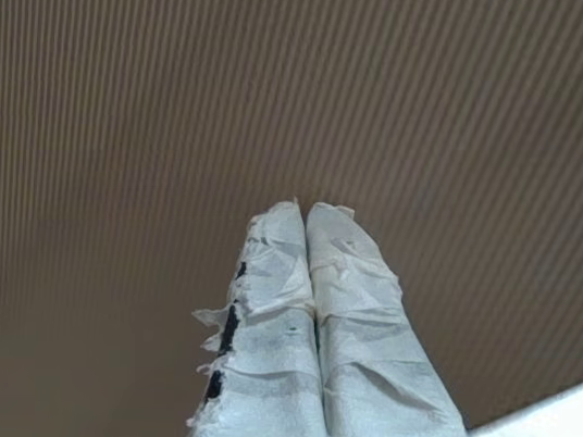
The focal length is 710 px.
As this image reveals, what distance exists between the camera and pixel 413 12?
132 millimetres

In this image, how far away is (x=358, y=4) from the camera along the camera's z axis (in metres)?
0.136

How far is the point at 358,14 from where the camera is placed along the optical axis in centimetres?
13.7

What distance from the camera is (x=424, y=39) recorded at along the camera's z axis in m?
0.133
